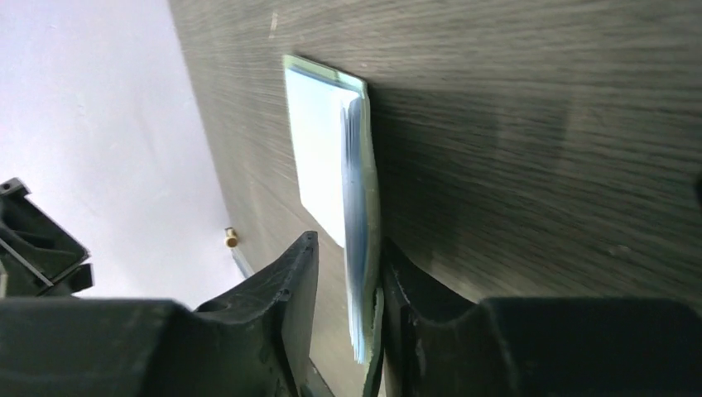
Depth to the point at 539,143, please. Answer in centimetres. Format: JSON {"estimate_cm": 10}
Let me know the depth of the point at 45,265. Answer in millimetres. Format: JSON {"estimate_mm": 254}
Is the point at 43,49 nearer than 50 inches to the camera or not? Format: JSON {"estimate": true}
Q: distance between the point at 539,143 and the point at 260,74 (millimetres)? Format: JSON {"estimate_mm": 231}
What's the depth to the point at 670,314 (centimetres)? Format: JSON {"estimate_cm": 3}
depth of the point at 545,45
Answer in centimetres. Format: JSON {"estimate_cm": 9}
